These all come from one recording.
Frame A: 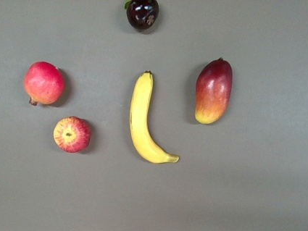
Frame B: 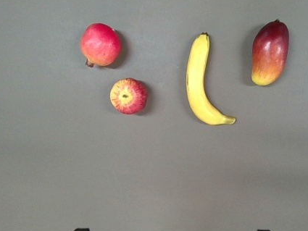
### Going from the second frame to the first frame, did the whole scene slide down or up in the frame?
Down.

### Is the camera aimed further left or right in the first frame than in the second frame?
Right.

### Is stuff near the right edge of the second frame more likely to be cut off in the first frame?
No.

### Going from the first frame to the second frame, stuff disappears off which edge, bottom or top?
Top.

